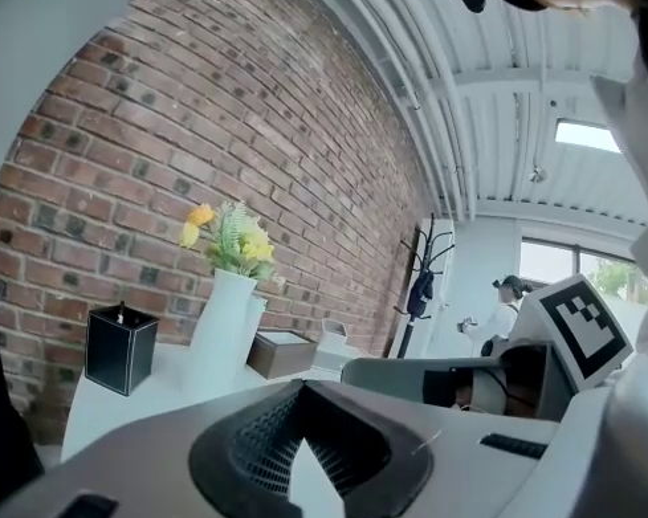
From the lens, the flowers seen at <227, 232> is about 29.2 centimetres away.
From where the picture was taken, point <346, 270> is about 103.3 centimetres away.
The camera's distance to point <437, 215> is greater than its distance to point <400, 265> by 105.4 centimetres.
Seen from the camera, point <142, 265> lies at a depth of 37.1 centimetres.
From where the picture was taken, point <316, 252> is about 84.1 centimetres away.
